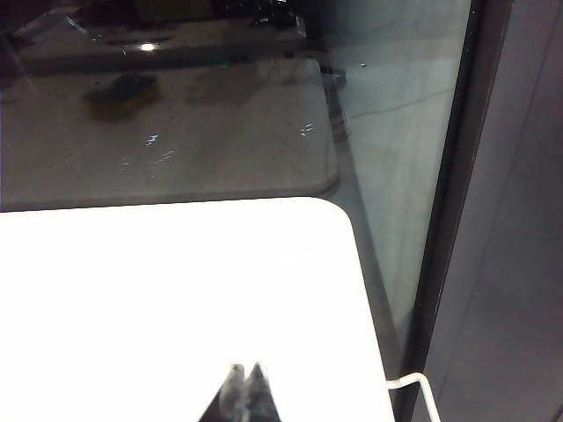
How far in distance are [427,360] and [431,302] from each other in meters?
0.10

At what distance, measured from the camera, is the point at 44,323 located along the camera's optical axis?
0.31 metres

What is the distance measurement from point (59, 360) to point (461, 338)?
45.5cm

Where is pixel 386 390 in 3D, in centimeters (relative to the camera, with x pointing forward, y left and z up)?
(25.1, -6.3, -11.3)

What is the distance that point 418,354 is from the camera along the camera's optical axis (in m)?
0.58

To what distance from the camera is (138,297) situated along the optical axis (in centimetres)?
32.4

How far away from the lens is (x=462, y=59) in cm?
36.8

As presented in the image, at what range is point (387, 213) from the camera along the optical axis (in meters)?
0.49

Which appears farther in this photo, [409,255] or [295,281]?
[409,255]

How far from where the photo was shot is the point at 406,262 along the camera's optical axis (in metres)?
0.53

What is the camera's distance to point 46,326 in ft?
1.00

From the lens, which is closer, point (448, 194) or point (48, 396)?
point (48, 396)

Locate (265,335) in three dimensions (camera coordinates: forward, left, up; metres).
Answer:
(0.287, 0.015, -0.090)

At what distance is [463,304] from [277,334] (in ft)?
0.95

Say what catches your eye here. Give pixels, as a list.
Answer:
- white cable (418,377)

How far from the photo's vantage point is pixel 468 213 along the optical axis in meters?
0.40

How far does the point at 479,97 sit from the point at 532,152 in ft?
0.23
